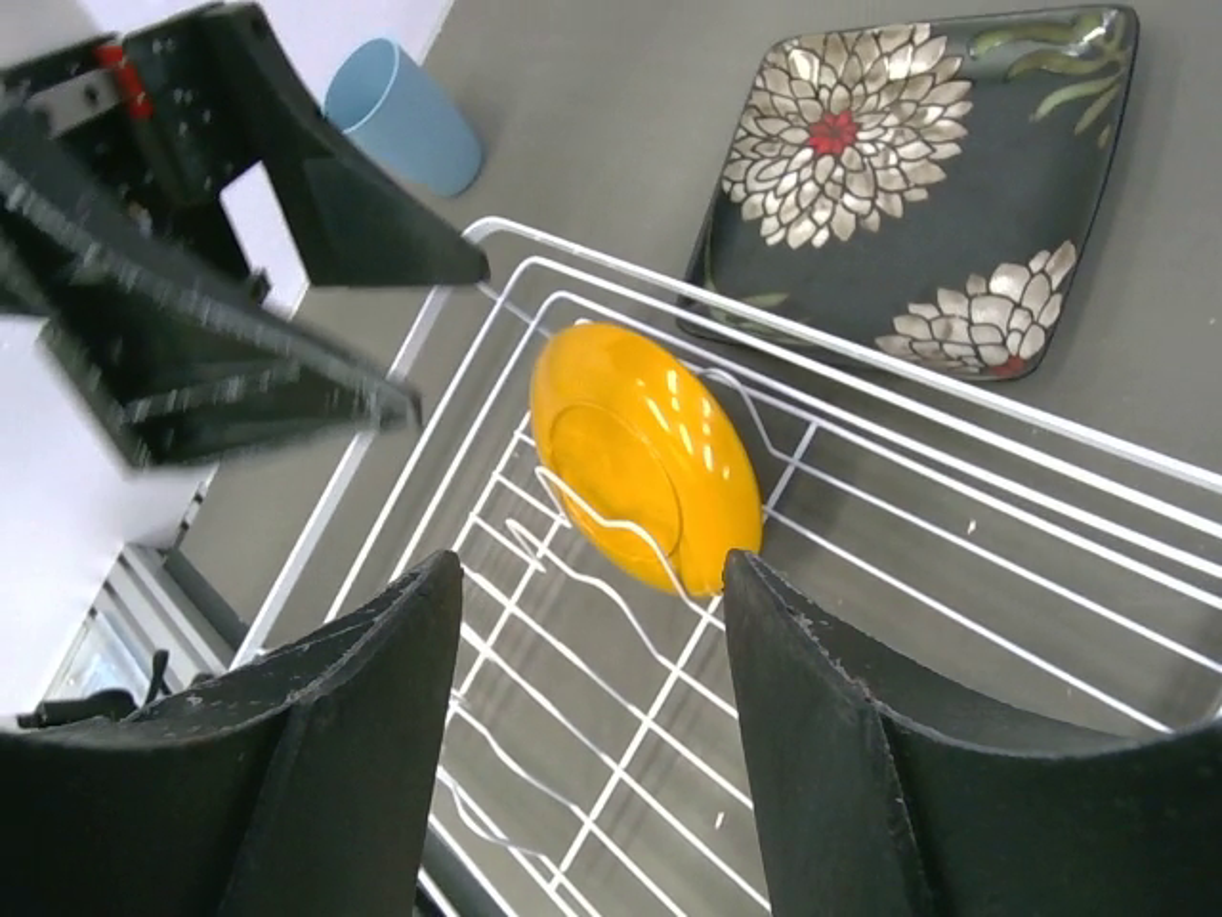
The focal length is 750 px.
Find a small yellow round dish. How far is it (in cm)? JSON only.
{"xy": [631, 428], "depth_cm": 32.8}
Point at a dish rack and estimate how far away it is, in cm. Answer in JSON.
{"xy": [1016, 545], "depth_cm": 33.0}
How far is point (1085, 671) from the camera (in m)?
0.30
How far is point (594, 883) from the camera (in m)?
0.39
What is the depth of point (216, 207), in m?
0.27
